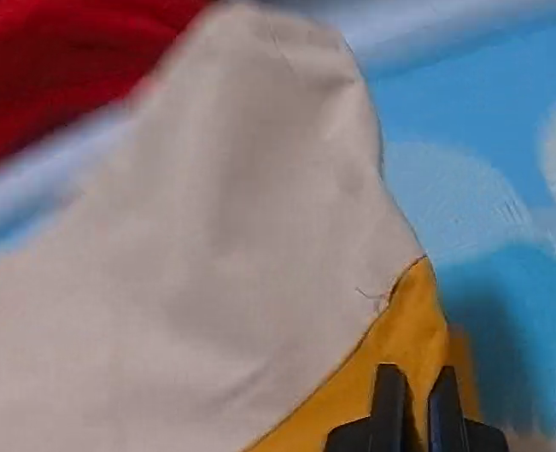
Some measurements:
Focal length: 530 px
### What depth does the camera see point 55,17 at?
638 millimeters.

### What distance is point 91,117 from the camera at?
748 millimeters.

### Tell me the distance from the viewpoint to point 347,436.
90 millimeters.

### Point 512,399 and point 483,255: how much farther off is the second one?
82 millimeters.

